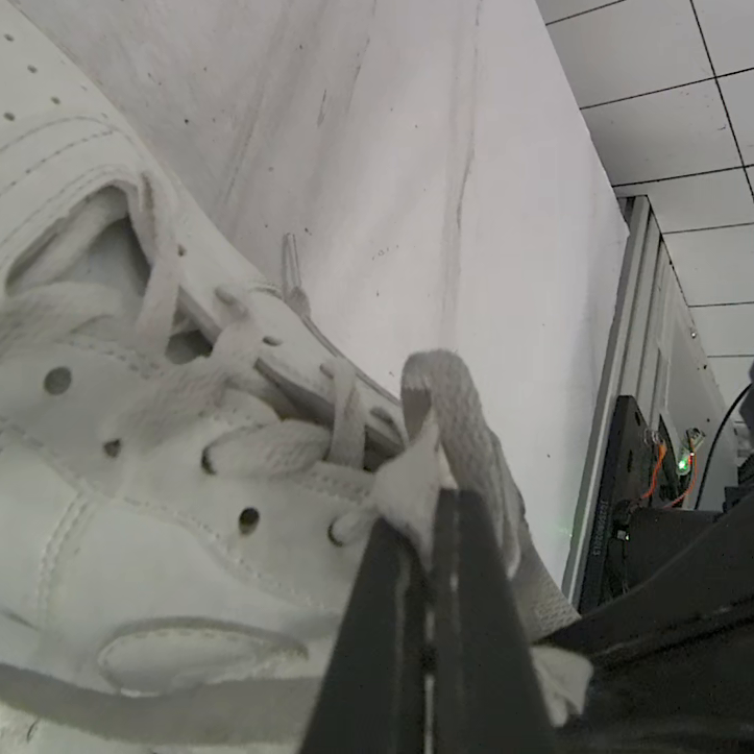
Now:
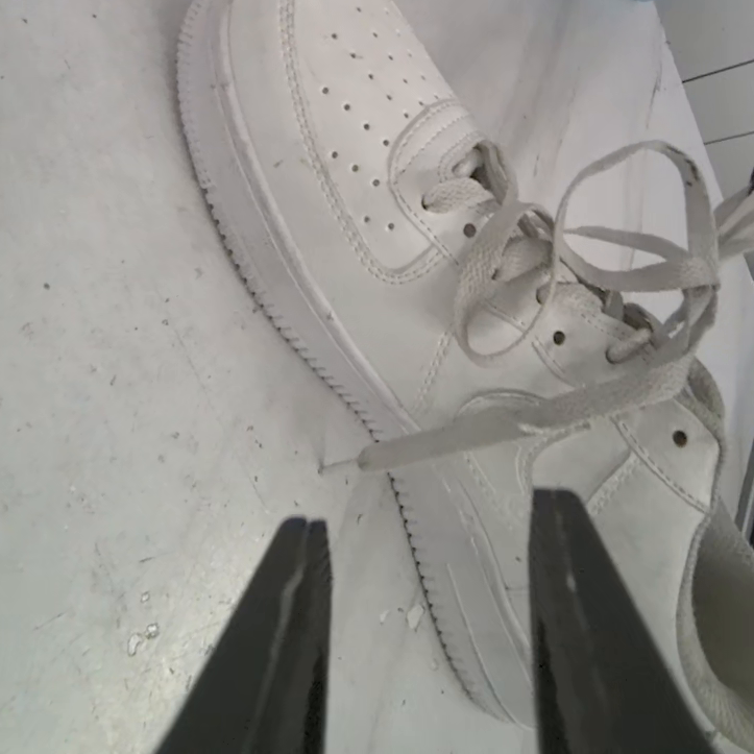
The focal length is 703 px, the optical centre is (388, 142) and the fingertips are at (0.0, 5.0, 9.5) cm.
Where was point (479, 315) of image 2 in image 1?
[101, 514]
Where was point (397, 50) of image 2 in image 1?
out of view
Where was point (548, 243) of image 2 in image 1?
[223, 364]
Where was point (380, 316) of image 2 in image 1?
out of view
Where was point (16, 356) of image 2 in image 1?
out of view
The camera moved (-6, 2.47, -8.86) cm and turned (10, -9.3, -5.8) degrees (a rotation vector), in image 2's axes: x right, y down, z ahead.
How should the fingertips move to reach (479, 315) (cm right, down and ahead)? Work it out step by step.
Match in image 1: (101, 514)
Lens distortion: small
With the camera's turn undone = (101, 514) rotated by (-10, 9.3, 5.8) degrees = (160, 631)
Parallax in x = 160 - 479 = -319 px
Pixels from centre = 160 - 388 = -228 px
Depth = (focal length * move right - pixels from centre * move ahead) / parallax = (703 * (-6) - (-228) * (-8.86)) / (-319) = (-4218 - 2020.08) / (-319) = -6238.08 / (-319) = 19.6 cm
Right of the camera ≈ 2.5 cm
Down from the camera ≈ 4.5 cm
From the fingertips = (right, down, depth) - fingertips = (2.5, 4.5, 19.6) - (0.0, 5.0, 9.5) = (2.5, -0.5, 10.1) cm
Is that point where the fingertips would close? no
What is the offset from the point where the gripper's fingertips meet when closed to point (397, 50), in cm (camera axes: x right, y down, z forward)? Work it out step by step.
Match in image 1: out of view, so can't triangulate
Depth ≈ 22.2 cm
Right of the camera ≈ 0.3 cm
Down from the camera ≈ -2.7 cm
From the fingertips = (right, down, depth) - fingertips = (0.3, -2.7, 22.2) - (0.0, 5.0, 9.5) = (0.3, -7.7, 12.7) cm
Is that point where the fingertips would close? no
